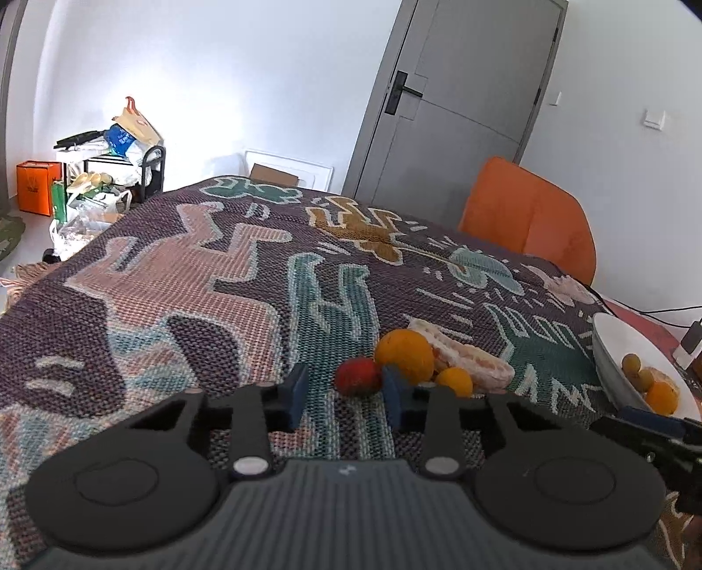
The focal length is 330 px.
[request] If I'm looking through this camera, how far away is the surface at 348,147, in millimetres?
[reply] 1499 mm.
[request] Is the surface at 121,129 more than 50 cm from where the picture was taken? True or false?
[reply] True.
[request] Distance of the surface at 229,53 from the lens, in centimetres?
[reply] The surface at 229,53 sits about 119.6 cm away.
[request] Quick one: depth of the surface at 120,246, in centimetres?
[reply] I'd say 21.9 cm.
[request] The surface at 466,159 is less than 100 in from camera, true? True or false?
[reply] True.
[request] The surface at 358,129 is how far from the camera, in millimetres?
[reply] Roughly 1450 mm from the viewpoint.
